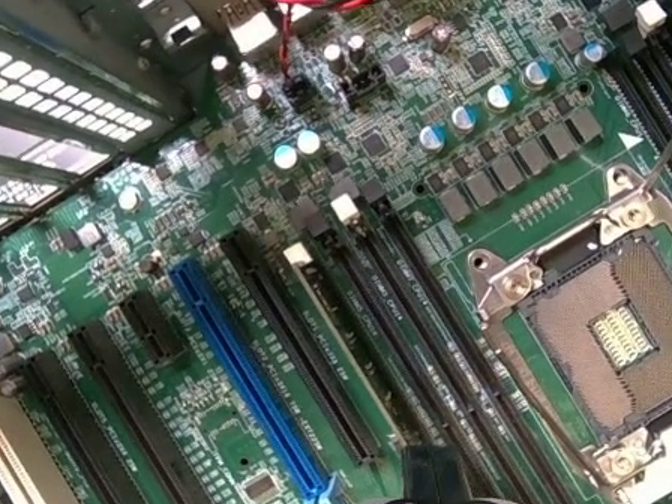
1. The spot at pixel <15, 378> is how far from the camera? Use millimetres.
Approximately 209 mm.
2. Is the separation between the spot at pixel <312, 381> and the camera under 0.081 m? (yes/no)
No.
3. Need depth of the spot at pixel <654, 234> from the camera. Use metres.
Approximately 0.20 m.
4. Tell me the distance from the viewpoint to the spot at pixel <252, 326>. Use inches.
Approximately 8 in.
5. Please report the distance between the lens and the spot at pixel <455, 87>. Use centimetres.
Approximately 20 cm.
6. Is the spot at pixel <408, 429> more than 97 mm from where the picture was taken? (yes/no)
Yes.
